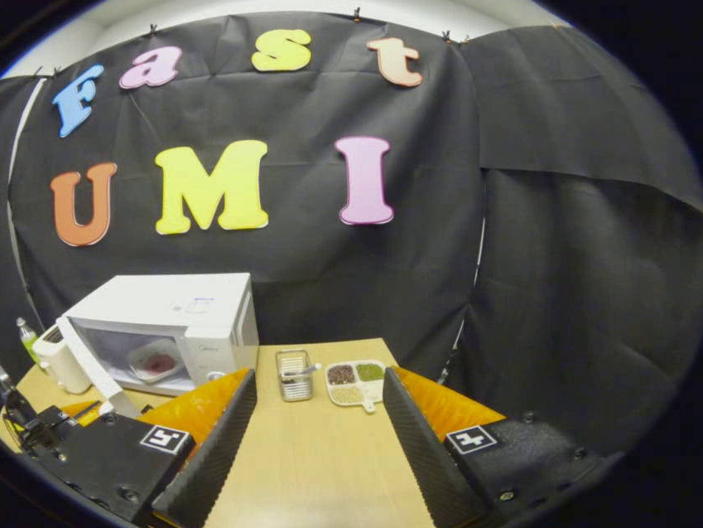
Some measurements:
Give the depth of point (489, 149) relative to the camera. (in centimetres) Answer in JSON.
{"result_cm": 78.6}
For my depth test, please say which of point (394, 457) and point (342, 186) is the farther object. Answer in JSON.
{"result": "point (342, 186)"}
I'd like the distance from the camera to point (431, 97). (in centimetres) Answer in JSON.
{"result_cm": 73.8}
